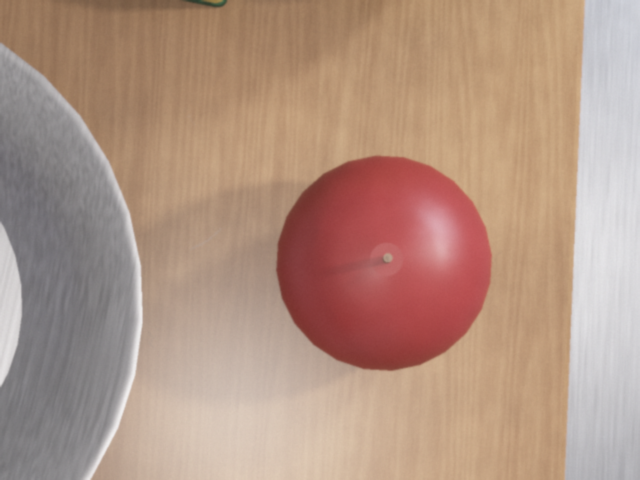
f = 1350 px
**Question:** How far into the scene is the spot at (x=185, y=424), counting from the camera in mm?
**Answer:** 451 mm

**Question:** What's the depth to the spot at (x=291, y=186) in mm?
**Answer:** 455 mm

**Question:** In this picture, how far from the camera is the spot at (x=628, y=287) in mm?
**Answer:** 1385 mm

